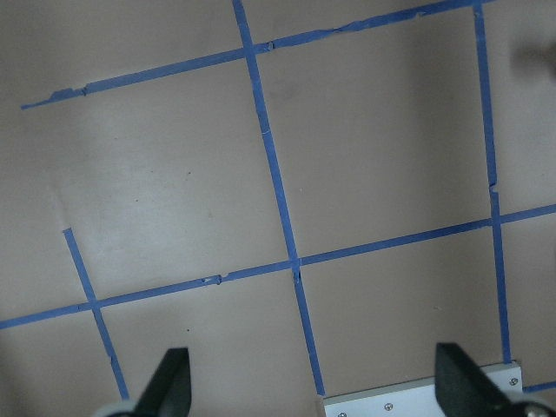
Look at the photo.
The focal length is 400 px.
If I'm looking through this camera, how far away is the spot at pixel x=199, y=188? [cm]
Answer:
Depth: 45 centimeters.
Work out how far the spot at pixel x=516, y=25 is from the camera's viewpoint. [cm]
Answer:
Approximately 41 centimeters.
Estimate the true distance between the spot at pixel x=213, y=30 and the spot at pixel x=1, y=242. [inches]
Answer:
Estimated: 13 inches.
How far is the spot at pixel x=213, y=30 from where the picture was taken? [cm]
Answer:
Roughly 41 centimeters.
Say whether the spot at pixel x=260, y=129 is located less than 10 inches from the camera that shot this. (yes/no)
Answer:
No
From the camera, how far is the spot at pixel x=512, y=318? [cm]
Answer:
Roughly 50 centimeters.
